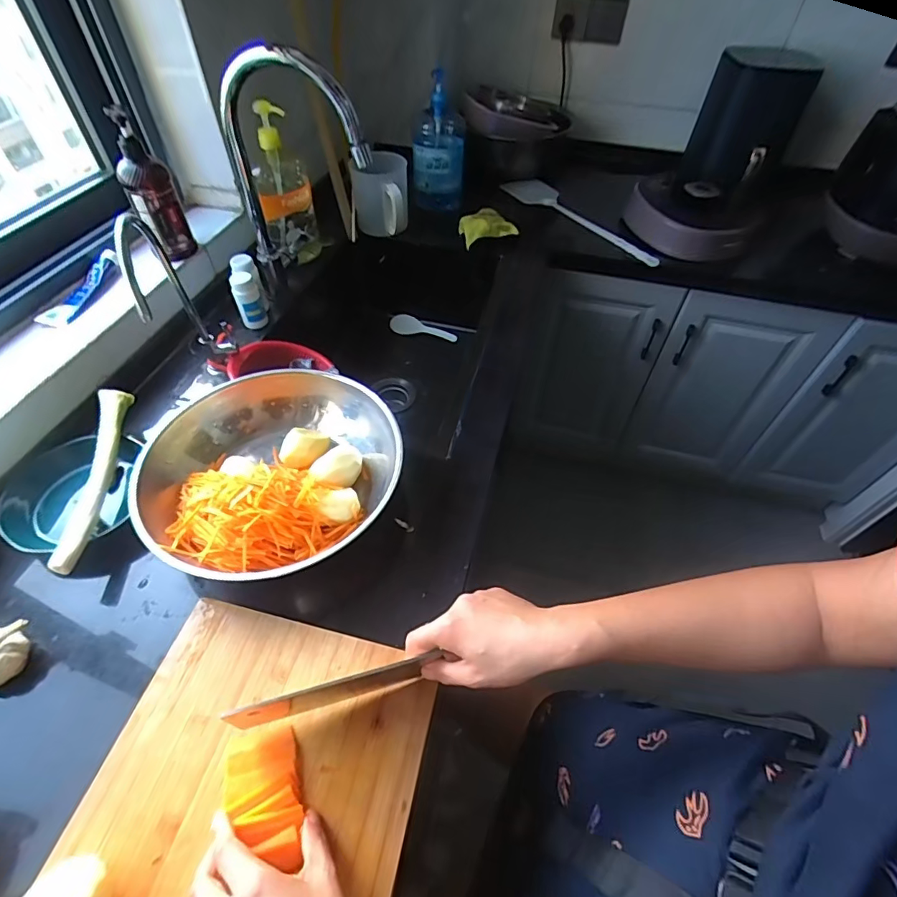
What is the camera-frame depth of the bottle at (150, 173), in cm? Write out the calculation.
Edges: (105, 106), (188, 258)
Actual size across the view ≈ 27.6 cm
Size in the image = sqrt((188 - 105)^2 + (258 - 106)^2) = 173 px
Focal length ≈ 480 px
Distance from the camera = focal length * actual size / size in the image = 480 * 27.6 / 173 = 76.6 cm
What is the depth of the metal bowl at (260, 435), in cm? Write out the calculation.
Edges: (130, 476), (399, 476)
Actual size across the view ≈ 33.9 cm
Size in the image = 399 - 130 = 269 px
Distance from the camera = focal length * actual size / size in the image = 480 * 33.9 / 269 = 60.5 cm
